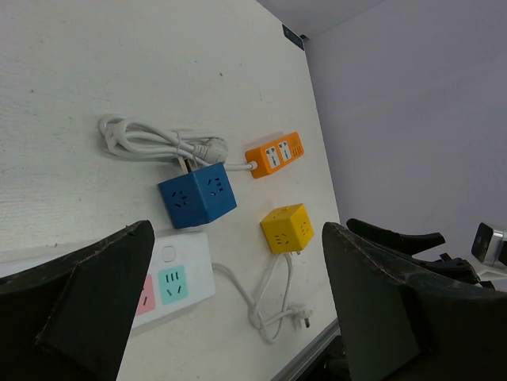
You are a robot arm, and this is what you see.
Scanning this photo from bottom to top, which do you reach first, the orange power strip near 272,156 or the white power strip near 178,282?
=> The white power strip
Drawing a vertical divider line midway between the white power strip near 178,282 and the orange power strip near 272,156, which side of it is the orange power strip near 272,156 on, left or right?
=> Right
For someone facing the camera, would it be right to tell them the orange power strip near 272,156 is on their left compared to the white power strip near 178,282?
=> Yes
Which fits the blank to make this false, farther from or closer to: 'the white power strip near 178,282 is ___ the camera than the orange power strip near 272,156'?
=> Farther from
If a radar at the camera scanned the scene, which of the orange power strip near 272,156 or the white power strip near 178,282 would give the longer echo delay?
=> The orange power strip
